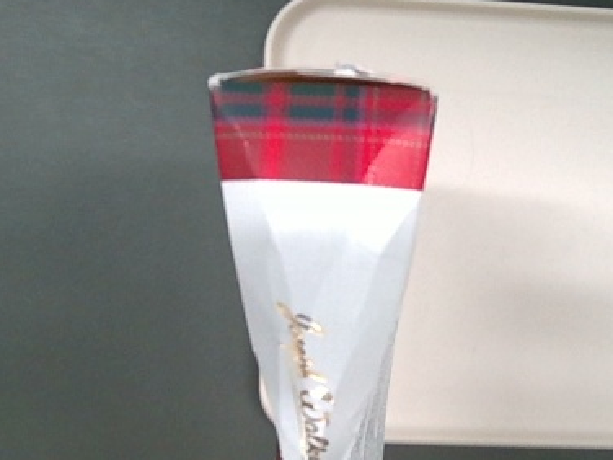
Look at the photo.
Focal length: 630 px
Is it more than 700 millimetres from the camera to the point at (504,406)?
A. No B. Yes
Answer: A
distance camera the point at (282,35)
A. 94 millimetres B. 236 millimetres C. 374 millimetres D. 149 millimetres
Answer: C
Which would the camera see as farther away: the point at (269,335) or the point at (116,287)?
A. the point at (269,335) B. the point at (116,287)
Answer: B
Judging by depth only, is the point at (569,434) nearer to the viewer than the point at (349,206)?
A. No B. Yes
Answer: A
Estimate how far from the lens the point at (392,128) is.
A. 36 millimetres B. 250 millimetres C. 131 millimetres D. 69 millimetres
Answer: C
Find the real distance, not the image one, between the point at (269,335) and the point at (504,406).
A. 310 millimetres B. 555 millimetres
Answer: A
